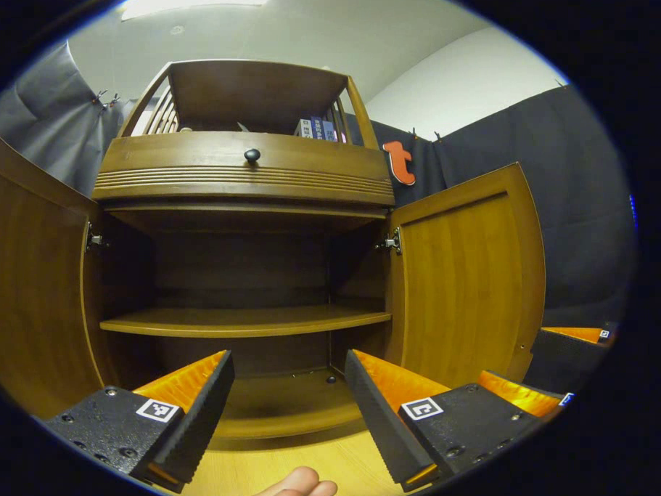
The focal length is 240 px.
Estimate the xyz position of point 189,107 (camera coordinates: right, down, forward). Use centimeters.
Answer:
(-45.4, -56.0, 54.7)

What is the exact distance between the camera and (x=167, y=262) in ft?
1.834

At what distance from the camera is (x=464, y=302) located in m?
0.284

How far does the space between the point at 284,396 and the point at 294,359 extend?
17.6 cm

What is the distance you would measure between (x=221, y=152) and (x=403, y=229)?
341 millimetres

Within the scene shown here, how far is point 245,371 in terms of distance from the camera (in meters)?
0.614

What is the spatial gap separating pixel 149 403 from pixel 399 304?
0.402 meters

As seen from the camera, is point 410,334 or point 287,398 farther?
point 287,398

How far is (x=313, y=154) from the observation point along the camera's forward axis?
37.7cm

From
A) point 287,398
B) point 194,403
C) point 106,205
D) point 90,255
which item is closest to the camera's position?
point 194,403

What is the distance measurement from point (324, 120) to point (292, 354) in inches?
36.04

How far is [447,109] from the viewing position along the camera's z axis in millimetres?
1048

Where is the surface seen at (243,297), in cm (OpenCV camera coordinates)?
(-25.2, 16.7, 63.2)

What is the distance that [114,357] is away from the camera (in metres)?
0.214

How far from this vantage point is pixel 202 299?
0.591m

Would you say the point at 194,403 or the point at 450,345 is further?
the point at 450,345

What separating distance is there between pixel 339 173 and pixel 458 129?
3.764 feet

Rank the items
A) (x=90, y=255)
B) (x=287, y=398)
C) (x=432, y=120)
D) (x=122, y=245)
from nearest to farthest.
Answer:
(x=90, y=255) → (x=122, y=245) → (x=287, y=398) → (x=432, y=120)

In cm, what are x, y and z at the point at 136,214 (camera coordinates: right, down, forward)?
(-31.7, -6.5, 28.1)

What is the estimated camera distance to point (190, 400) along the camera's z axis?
69mm

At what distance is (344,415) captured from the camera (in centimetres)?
39.9

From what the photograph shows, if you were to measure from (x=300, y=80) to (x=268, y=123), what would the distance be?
25.2 cm

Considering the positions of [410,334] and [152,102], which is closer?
[410,334]
